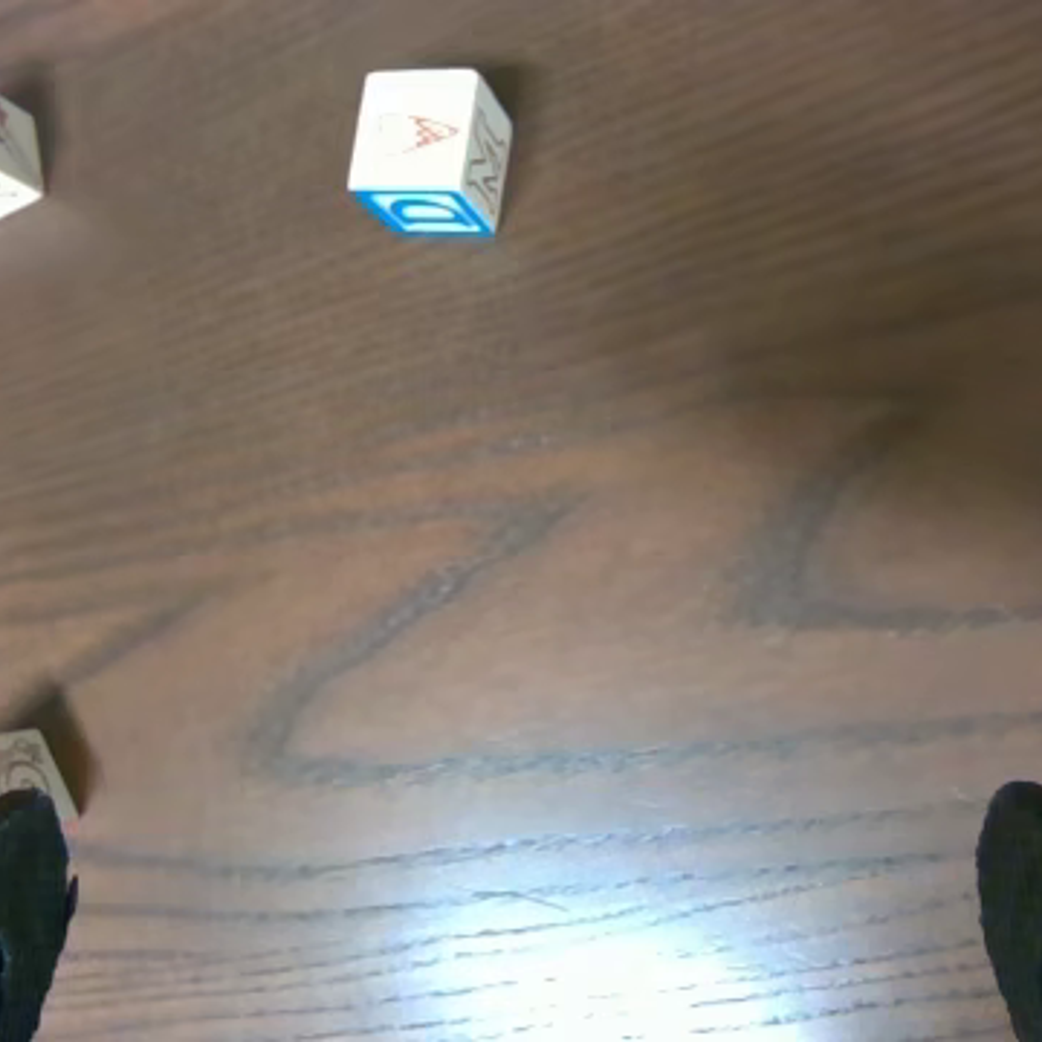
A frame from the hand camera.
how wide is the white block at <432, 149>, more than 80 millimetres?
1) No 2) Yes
1
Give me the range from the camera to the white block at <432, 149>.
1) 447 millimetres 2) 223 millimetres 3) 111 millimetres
2
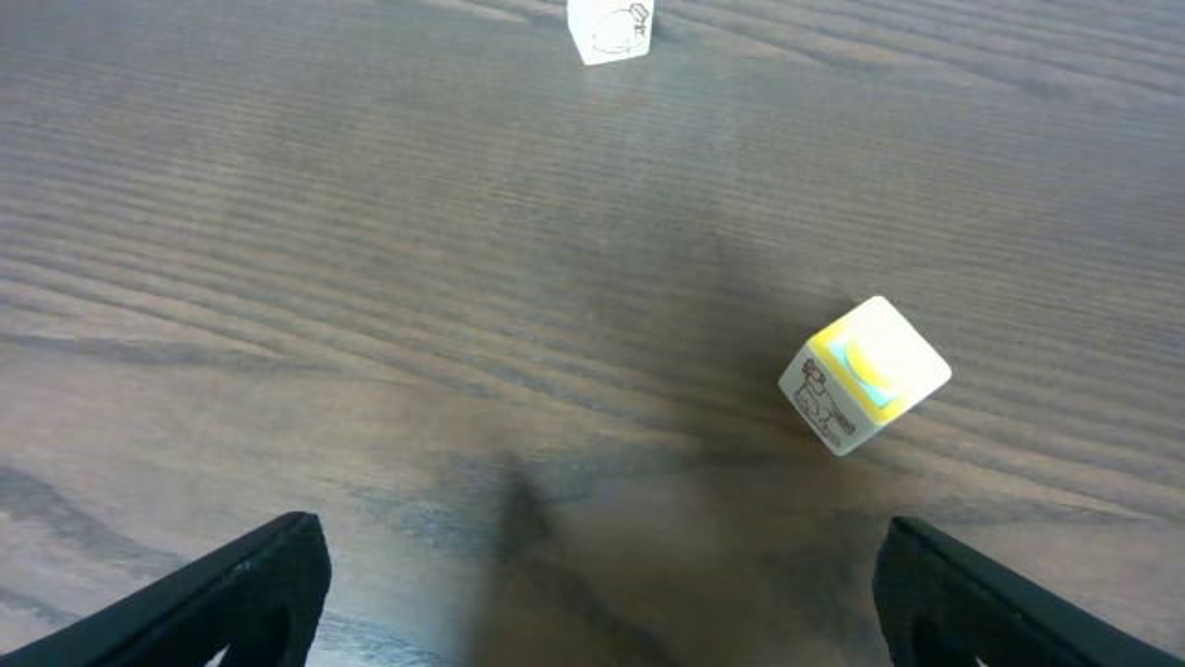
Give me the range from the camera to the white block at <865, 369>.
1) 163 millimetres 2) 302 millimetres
1
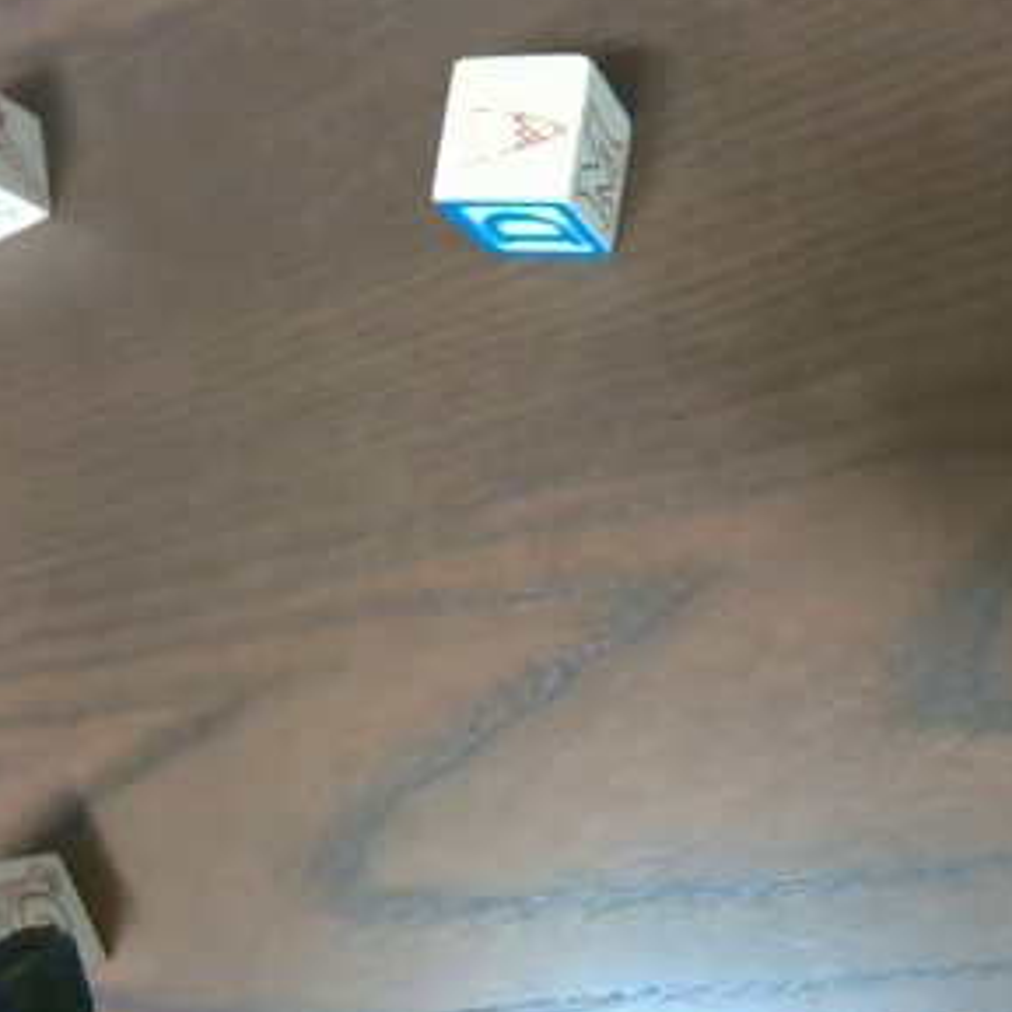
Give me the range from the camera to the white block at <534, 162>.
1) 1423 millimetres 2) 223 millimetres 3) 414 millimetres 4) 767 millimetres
2
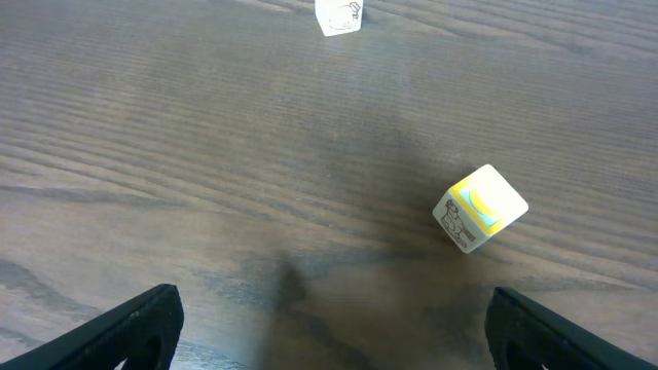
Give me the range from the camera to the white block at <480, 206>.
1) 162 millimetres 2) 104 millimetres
1
